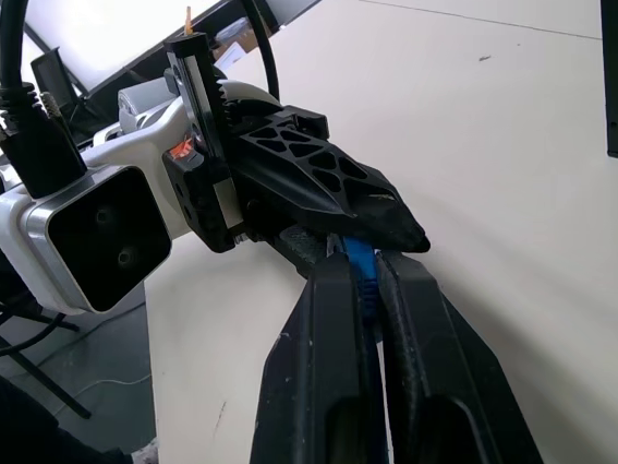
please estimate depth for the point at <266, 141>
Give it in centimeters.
14.6 cm
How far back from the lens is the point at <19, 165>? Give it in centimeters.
14.0 cm
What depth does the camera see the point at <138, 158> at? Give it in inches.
7.0 in
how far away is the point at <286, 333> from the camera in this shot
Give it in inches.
2.8 in
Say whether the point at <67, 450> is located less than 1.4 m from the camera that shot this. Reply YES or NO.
YES
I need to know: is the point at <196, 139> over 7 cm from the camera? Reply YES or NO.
YES
